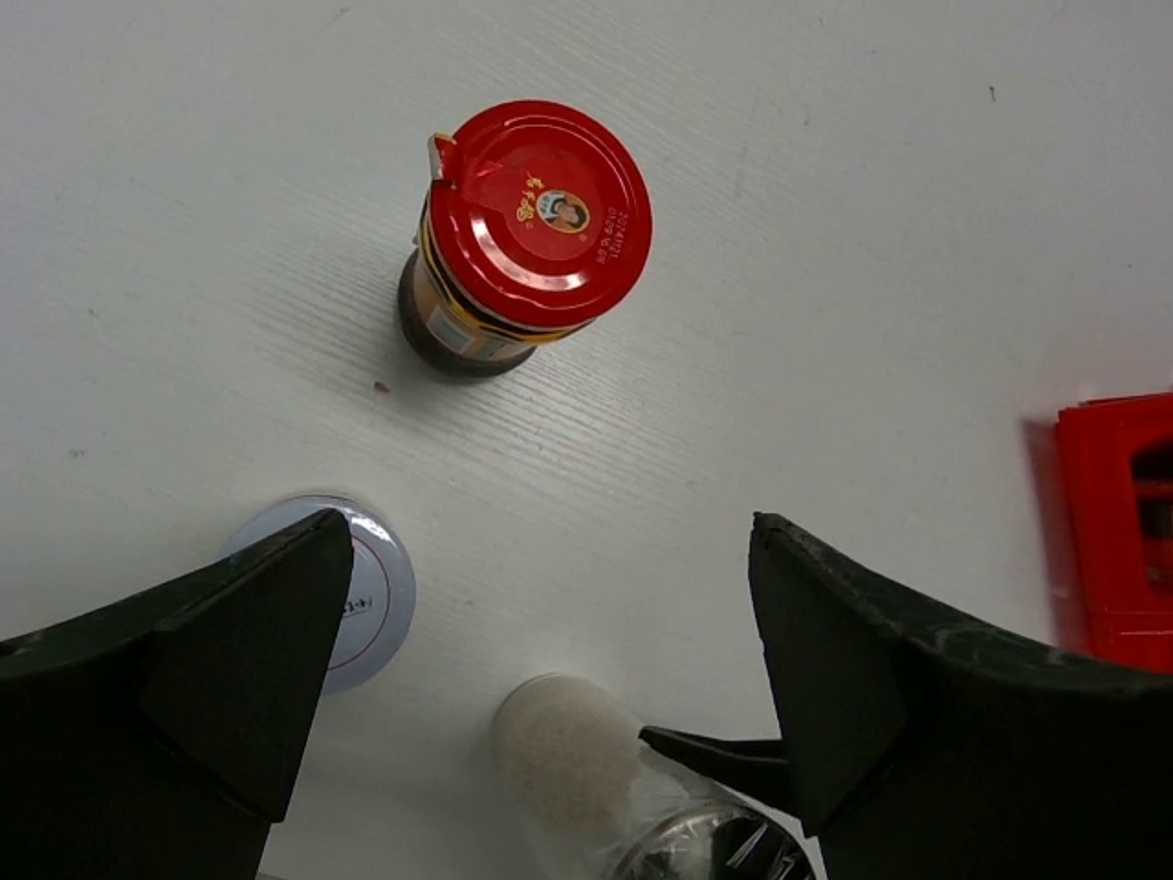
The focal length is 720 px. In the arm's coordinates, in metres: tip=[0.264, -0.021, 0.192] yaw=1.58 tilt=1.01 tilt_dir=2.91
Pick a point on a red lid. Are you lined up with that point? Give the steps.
Red lid: pixel (539, 197)
Going straight down, the gripper lands at: (420, 515)
Error right in the image ≈ 0.012 m
Error up in the image ≈ 0.091 m
Image right, in the arm's axes = (cos(yaw), sin(yaw)) = (cos(1.58), sin(1.58)) = (-0.009, 1.000)
Image up, in the arm's axes = (-sin(yaw), cos(yaw)) = (-1.000, -0.009)
Move = error right × image right + error up × image up = 0.012 × (-0.009, 1.000) + 0.091 × (-1.000, -0.009) = (-0.091, 0.011) m
Goal = tip + move = (0.264, -0.021) + (-0.091, 0.011) = (0.173, -0.010) m
Distance to move = √((-0.091)² + 0.011²) = 0.092 m
Lined up (within 0.02 m)? 0.092 ≥ 0.02, so no
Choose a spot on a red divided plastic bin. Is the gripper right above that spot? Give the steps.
Red divided plastic bin: pixel (1113, 440)
Going straight down, the gripper lands at: (420, 515)
Error right in the image ≈ 0.374 m
Error up in the image ≈ 0.041 m
Image right, in the arm's axes = (cos(yaw), sin(yaw)) = (cos(1.58), sin(1.58)) = (-0.009, 1.000)
Image up, in the arm's axes = (-sin(yaw), cos(yaw)) = (-1.000, -0.009)
Move = error right × image right + error up × image up = 0.374 × (-0.009, 1.000) + 0.041 × (-1.000, -0.009) = (-0.044, 0.374) m
Goal = tip + move = (0.264, -0.021) + (-0.044, 0.374) = (0.220, 0.353) m
Distance to move = √((-0.044)² + 0.374²) = 0.377 m
Lined up (within 0.02 m)? 0.377 ≥ 0.02, so no
